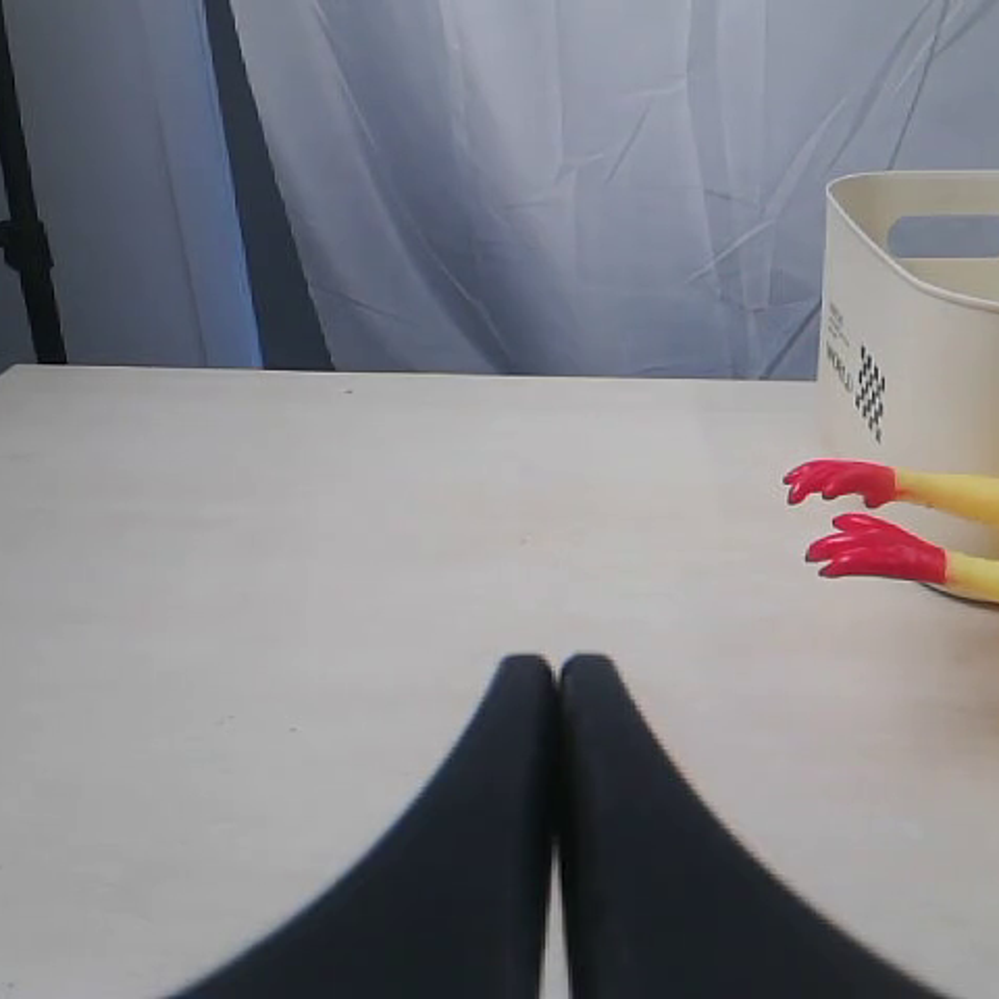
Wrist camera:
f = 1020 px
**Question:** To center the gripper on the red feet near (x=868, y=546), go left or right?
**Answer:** Right.

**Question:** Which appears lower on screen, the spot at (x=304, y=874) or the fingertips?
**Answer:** The spot at (x=304, y=874).

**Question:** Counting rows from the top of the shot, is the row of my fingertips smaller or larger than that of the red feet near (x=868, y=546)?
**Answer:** Larger.

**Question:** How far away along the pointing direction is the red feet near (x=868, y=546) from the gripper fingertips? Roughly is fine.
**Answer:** 219 mm.

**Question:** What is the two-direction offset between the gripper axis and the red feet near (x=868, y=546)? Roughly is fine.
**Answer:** 108 mm to the right / 82 mm down.

